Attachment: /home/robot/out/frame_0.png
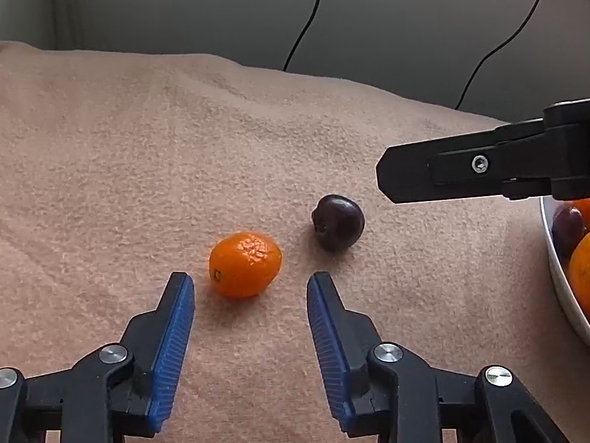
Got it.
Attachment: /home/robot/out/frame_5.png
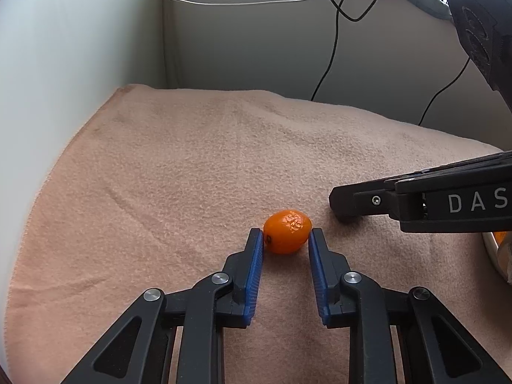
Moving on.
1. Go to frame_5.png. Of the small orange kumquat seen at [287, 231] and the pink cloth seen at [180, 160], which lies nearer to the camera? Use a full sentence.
Weighing the small orange kumquat seen at [287, 231] against the pink cloth seen at [180, 160] for camera distance, the nearer is the small orange kumquat.
